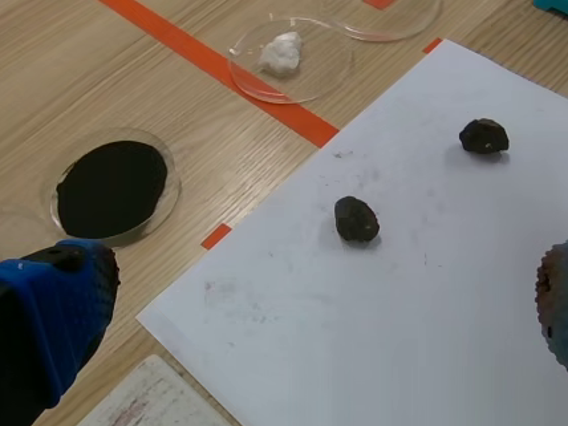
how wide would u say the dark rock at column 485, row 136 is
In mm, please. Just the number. 27
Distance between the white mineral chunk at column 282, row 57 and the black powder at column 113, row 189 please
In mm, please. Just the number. 149
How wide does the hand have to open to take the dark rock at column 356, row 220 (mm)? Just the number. 22
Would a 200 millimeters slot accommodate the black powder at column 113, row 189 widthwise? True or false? true
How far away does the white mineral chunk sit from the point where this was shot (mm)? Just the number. 367
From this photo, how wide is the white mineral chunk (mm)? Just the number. 28
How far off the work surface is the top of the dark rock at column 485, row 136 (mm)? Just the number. 20
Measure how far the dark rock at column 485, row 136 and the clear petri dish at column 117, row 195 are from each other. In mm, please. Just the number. 230
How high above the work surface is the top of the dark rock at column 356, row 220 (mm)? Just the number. 16
